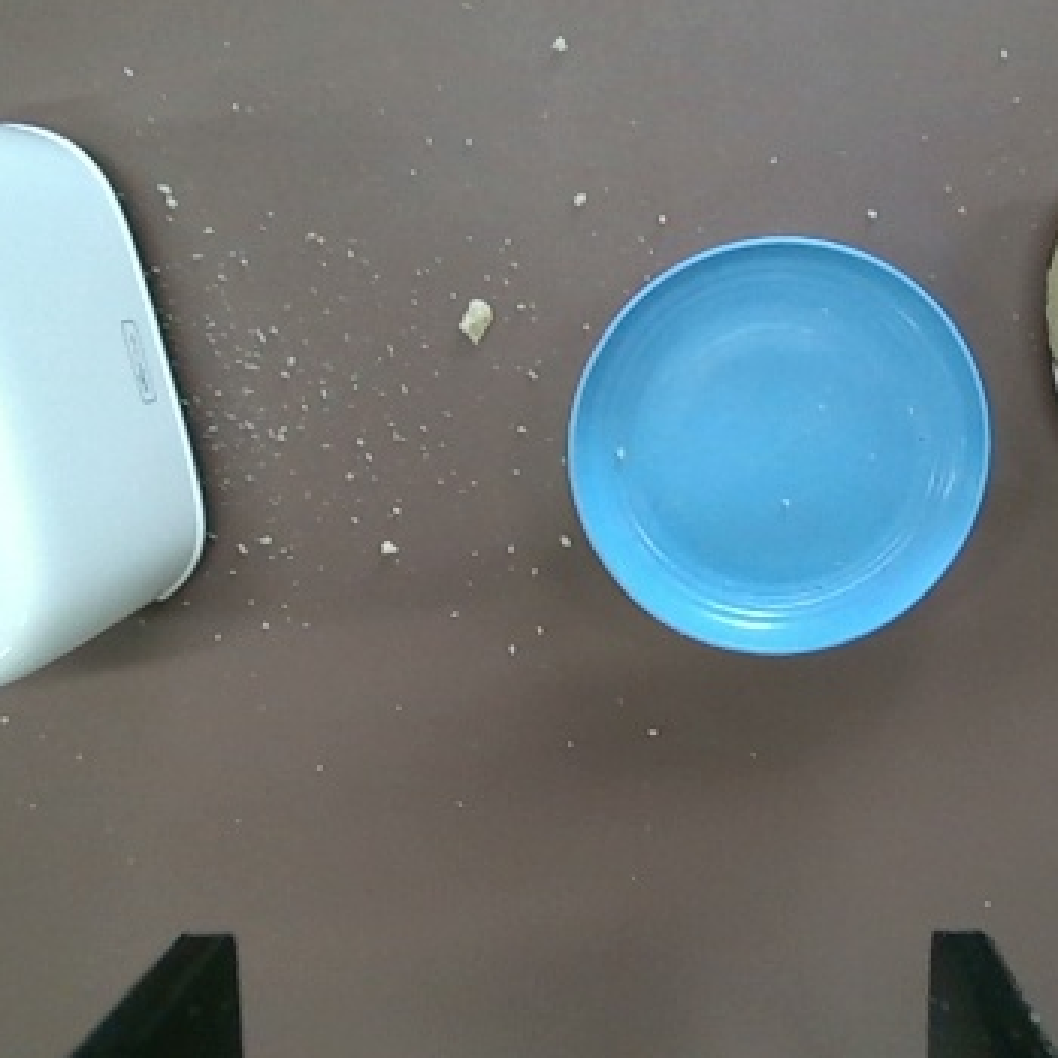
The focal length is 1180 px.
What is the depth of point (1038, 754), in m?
0.606
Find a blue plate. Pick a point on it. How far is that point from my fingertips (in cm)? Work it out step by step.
Where the fingertips would meet: at (589, 957), depth: about 16.4 cm
Blue plate: at (778, 454), depth: about 56.8 cm
Forward = object depth - fingertip depth = 56.8 - 16.4 = 40.4 cm
Right of the fingertips: about 6.6 cm
Down from the fingertips: about -9.1 cm
Distance = sqrt(forward^2 + right^2 + down^2) = sqrt(40.4^2 + 6.6^2 + (-9.1)^2) = 41.9 cm
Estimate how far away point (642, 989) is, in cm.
63.7
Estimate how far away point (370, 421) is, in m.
0.571
